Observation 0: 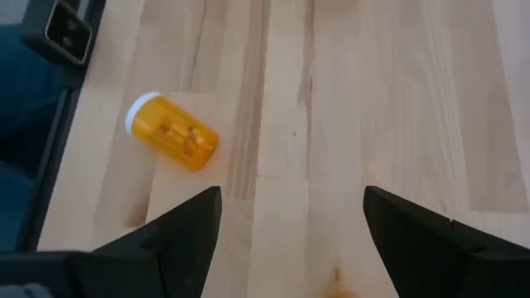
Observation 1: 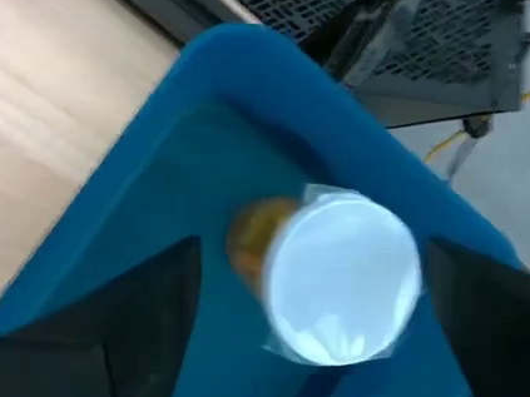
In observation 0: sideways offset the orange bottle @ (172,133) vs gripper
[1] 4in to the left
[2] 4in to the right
1
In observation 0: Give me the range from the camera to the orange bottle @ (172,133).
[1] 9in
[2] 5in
1
